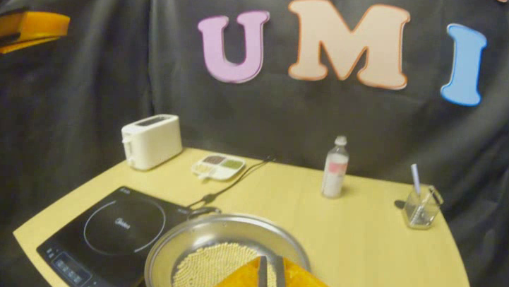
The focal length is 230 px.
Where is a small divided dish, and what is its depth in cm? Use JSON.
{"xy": [217, 167], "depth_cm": 78.3}
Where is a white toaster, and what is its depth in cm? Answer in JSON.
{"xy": [151, 141], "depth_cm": 72.7}
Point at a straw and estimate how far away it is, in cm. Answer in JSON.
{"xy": [415, 179], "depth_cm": 56.0}
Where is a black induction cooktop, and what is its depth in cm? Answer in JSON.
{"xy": [116, 237], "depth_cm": 37.3}
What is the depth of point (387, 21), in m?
0.531
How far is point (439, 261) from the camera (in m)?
0.392
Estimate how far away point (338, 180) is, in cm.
65.7
